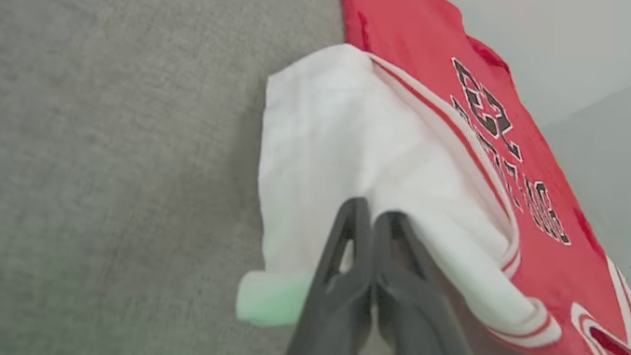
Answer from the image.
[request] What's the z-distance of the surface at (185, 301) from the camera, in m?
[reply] about 0.16m
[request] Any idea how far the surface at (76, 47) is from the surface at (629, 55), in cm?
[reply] about 74cm
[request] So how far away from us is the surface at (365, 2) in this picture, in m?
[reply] about 0.30m
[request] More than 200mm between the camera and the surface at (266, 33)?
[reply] yes
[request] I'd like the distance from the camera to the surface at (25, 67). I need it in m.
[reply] about 0.16m
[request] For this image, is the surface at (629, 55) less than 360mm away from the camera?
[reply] no
